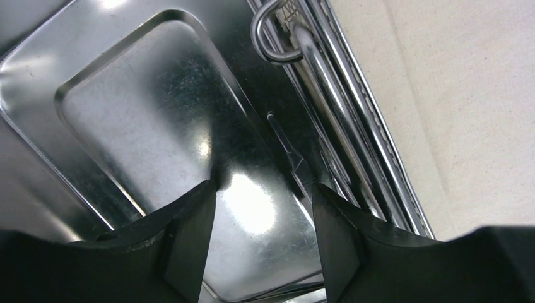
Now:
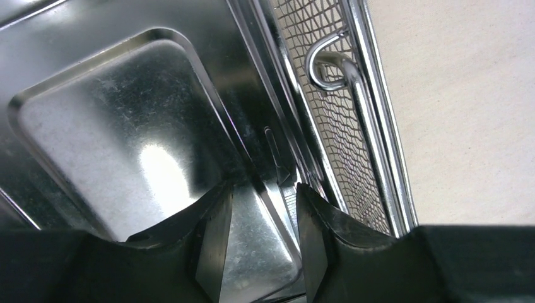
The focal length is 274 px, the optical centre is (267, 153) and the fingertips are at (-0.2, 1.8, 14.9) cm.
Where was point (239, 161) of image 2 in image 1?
[258, 141]
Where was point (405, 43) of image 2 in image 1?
out of view
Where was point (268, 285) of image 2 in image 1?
[301, 268]
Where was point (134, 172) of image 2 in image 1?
[160, 154]
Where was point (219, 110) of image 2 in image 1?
[234, 89]
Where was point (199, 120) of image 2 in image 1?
[215, 101]
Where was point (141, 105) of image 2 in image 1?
[159, 89]
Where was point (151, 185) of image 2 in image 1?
[176, 167]
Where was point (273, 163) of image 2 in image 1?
[283, 148]
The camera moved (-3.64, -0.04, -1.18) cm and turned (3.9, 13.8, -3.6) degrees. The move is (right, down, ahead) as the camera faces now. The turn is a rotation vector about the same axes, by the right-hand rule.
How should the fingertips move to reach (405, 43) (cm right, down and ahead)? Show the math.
Match in image 1: out of view, so can't triangulate
Estimated depth: about 14.9 cm
Right of the camera: about 7.7 cm
Down from the camera: about -6.1 cm
Offset = (right, down, depth) - fingertips = (7.7, -6.1, 14.9) - (-0.2, 1.8, 14.9) = (7.9, -7.9, 0.0) cm
Between the fingers? no
